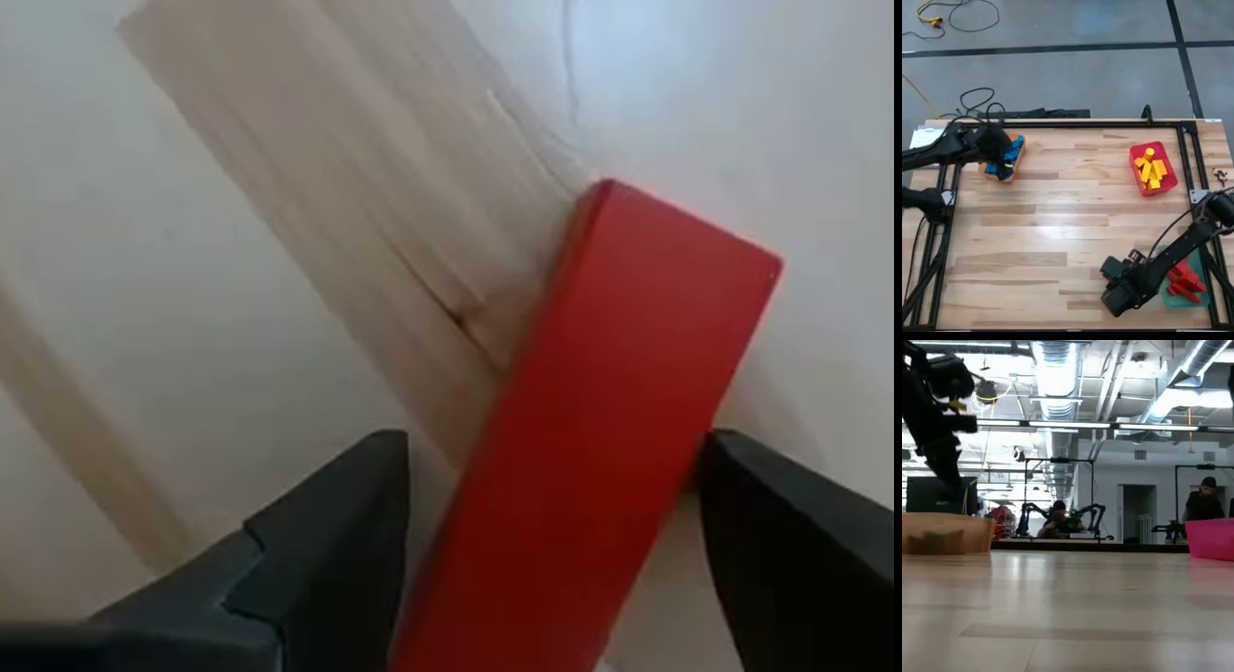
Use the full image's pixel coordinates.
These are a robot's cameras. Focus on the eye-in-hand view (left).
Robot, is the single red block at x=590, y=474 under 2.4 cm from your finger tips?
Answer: yes
